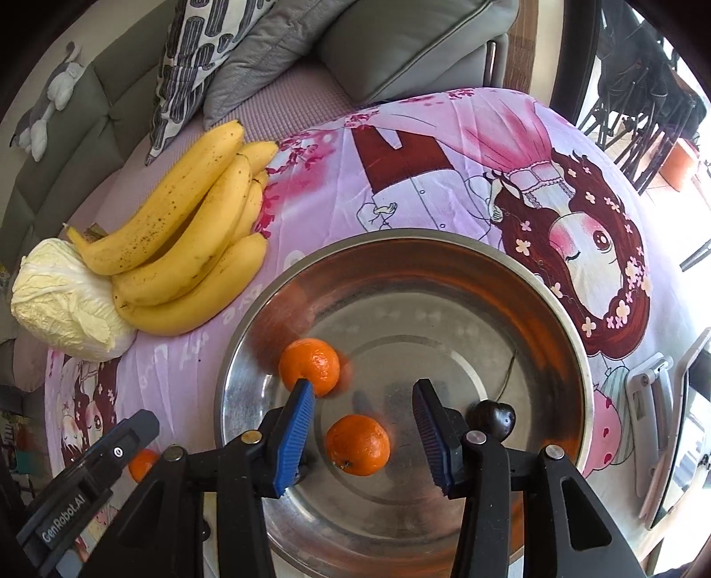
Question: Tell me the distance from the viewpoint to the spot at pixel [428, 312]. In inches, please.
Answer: 6.9in

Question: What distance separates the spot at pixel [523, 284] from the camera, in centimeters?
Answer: 13.9cm

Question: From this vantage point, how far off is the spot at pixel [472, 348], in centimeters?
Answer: 16.3cm

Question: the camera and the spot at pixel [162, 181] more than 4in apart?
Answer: Yes

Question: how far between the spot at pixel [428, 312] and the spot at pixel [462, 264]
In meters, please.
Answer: 0.039m

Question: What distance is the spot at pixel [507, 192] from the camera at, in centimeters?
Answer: 18.8cm

